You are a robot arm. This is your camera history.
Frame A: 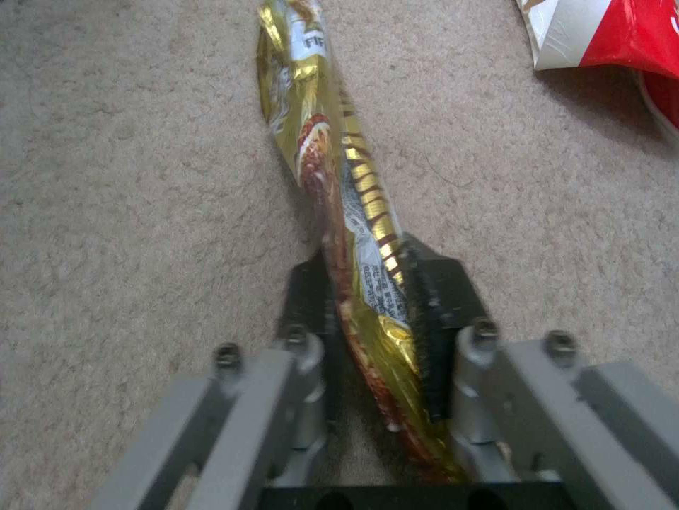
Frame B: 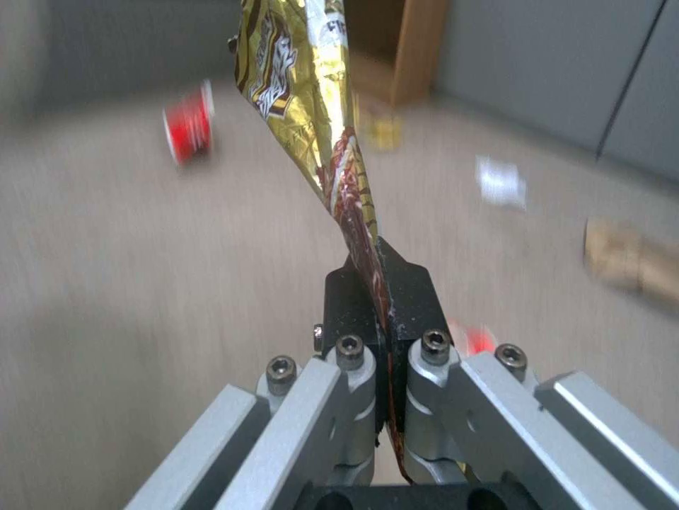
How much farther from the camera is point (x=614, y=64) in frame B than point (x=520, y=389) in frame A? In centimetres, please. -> 79.7 cm
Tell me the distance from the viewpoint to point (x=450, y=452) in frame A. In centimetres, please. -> 9.7 cm
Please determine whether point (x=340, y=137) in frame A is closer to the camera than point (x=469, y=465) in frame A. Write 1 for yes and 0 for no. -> 0
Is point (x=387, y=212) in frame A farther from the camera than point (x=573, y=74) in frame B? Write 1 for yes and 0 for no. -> 0
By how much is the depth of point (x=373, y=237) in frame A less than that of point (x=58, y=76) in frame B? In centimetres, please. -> 50.0 cm
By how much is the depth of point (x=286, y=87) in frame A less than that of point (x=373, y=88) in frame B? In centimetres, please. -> 83.8 cm
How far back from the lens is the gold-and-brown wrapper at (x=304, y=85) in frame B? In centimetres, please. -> 12.4 cm
